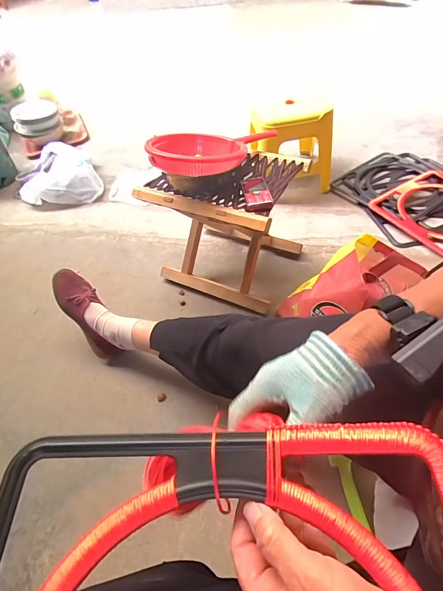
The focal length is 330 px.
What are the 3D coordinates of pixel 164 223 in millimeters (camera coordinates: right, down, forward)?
(-203, -253, 1150)

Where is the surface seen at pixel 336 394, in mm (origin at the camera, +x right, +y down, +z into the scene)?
(95, 81, 268)

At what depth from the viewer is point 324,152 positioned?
1098 mm

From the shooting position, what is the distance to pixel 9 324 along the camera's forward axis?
92.2 centimetres

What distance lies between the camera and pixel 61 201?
1280 millimetres

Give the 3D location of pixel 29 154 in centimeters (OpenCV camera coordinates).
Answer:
(-92.1, -67.4, 156.2)

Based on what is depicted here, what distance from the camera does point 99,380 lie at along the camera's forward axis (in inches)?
31.73

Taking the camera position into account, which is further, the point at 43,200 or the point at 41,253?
the point at 43,200

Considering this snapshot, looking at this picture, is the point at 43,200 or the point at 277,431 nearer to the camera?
the point at 277,431

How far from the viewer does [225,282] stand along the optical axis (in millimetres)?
940

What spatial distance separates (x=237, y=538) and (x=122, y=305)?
81.0 centimetres

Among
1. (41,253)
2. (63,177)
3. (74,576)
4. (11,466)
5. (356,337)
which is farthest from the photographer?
(63,177)

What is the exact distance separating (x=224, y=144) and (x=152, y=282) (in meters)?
0.439

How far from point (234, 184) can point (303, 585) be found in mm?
713

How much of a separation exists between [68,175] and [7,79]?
0.883 meters

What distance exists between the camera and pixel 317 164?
112.7 cm

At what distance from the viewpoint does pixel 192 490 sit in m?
0.235

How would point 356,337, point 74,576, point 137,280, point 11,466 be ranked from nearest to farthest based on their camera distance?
point 74,576, point 11,466, point 356,337, point 137,280

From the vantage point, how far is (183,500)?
0.232 meters

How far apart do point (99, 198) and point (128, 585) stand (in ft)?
4.283

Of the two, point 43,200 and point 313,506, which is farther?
point 43,200

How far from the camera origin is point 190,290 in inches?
37.30

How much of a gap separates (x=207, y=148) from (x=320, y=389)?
27.39 inches
